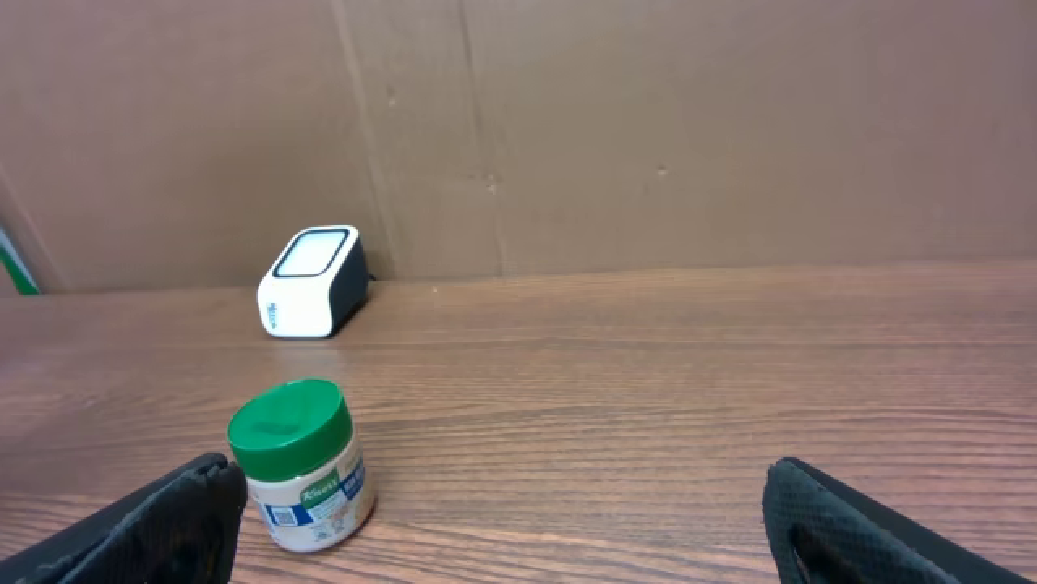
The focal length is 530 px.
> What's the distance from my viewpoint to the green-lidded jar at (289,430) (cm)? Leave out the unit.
29.0
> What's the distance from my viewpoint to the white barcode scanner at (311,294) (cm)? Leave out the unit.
55.5
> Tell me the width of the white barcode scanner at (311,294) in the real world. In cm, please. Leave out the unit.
11.8
